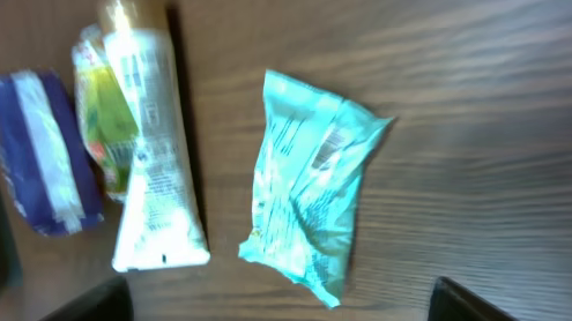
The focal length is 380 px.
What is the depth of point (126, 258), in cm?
29.6
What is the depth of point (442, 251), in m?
0.210
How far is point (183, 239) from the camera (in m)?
0.304
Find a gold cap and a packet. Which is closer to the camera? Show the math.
Gold cap: pixel (126, 12), depth ≈ 25.2 cm
Packet: pixel (324, 133), depth ≈ 21.0 cm
Compare the depths: 21.0 < 25.2
Closer: packet
